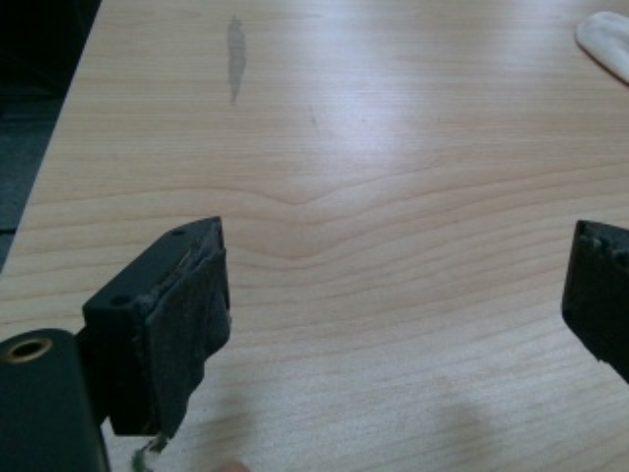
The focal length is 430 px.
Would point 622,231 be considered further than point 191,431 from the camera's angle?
No

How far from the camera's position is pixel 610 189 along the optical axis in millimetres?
173

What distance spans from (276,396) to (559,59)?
25.6 cm

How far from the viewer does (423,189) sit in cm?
16.8

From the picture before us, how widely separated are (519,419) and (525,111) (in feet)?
0.52

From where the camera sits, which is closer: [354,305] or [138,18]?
[354,305]

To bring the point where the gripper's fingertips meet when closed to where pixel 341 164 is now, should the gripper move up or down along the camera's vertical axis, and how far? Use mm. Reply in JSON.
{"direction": "up", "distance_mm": 37}

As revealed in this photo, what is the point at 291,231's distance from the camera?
15.1 cm

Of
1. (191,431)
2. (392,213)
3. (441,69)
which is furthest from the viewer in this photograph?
(441,69)

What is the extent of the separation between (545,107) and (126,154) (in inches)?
7.87

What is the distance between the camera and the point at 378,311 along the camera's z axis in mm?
131

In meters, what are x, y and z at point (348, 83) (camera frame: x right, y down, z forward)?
(0.018, -0.077, 0.215)

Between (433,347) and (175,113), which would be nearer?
(433,347)

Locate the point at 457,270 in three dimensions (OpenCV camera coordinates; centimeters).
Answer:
(4.9, 1.2, 14.3)

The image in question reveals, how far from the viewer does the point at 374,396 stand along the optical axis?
114 mm

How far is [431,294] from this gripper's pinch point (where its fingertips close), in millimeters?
32

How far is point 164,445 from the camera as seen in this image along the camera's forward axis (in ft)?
0.34

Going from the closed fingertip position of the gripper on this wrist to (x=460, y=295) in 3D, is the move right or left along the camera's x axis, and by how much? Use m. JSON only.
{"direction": "right", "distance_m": 0.028}

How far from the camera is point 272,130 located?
0.19m

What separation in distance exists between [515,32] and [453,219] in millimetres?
186

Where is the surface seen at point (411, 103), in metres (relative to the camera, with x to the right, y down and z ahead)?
(0.048, -0.066, 0.207)

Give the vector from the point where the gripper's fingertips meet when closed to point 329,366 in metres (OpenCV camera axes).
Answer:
(-0.016, 0.029, 0.008)

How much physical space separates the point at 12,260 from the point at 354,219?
0.11 metres

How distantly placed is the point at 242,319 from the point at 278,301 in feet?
0.04

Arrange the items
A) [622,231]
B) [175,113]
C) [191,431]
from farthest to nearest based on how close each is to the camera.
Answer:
[175,113] → [191,431] → [622,231]

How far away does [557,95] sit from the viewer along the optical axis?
220mm

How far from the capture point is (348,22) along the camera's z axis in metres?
0.26
